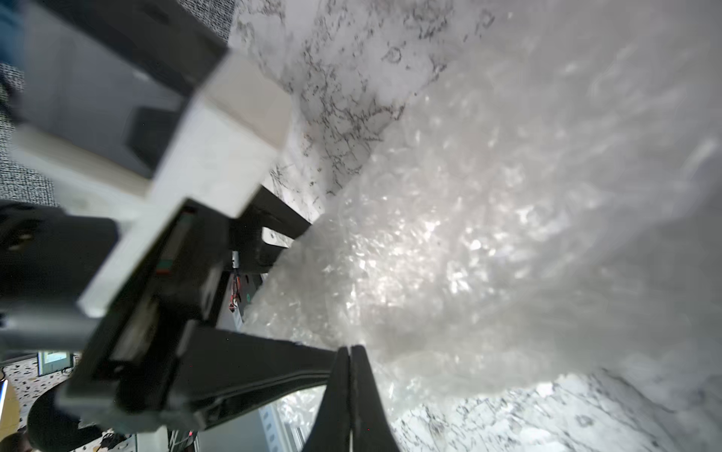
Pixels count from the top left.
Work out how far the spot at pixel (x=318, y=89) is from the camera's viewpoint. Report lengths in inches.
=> 9.4in or so.
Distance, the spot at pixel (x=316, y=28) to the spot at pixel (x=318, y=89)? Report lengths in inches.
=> Roughly 2.2in in a straight line.
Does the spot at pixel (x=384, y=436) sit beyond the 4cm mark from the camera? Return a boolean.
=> true
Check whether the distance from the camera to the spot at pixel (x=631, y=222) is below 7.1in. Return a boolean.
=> true
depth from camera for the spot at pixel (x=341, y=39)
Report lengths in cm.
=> That's 21.5cm.
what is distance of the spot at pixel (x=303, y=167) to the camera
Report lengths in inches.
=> The camera is 10.1in from the spot at pixel (x=303, y=167).
